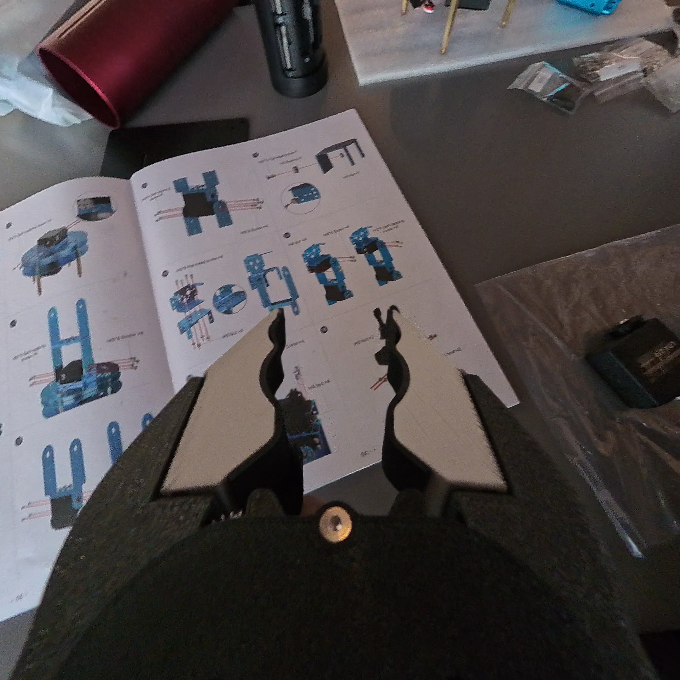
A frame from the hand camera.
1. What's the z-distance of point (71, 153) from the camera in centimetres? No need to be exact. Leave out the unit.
26
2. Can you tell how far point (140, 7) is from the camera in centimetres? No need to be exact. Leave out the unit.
24
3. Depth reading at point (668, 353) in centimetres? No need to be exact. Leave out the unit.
17
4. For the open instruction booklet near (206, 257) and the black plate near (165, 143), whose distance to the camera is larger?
black plate
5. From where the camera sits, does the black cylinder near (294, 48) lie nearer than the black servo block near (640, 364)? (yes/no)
No
